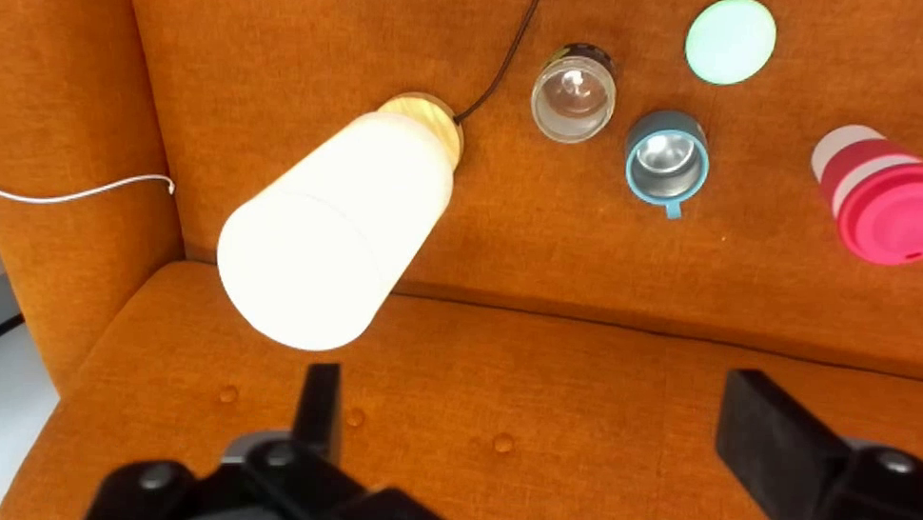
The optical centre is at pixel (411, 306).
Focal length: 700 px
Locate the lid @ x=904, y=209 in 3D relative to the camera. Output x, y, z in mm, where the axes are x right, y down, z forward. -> (414, -81, 582)
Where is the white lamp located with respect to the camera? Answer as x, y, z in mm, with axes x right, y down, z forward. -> (-70, -52, 564)
